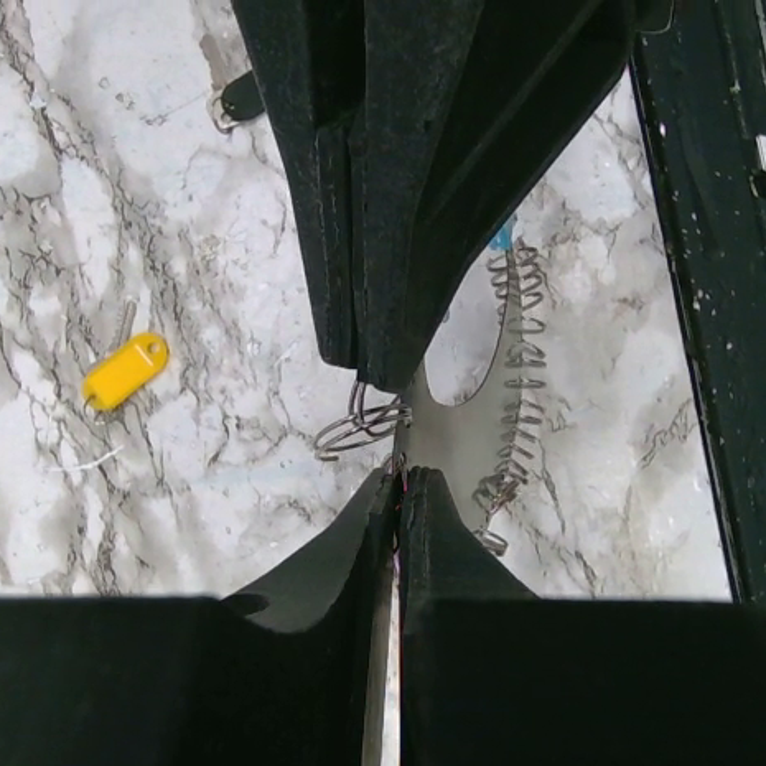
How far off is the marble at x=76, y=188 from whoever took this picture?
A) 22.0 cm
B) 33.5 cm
B) 33.5 cm
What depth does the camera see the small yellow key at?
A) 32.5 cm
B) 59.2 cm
A) 32.5 cm
